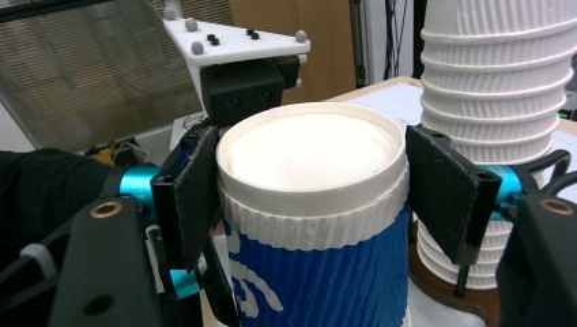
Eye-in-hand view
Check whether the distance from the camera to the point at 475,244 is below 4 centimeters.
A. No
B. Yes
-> A. No
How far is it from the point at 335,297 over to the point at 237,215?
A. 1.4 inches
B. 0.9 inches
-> A. 1.4 inches
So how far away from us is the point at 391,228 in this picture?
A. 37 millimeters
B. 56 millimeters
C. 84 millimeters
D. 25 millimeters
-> C. 84 millimeters
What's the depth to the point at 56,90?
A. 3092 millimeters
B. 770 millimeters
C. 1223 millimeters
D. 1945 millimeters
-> D. 1945 millimeters
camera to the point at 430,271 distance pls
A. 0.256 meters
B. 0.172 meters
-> A. 0.256 meters
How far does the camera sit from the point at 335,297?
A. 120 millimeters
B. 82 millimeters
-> B. 82 millimeters
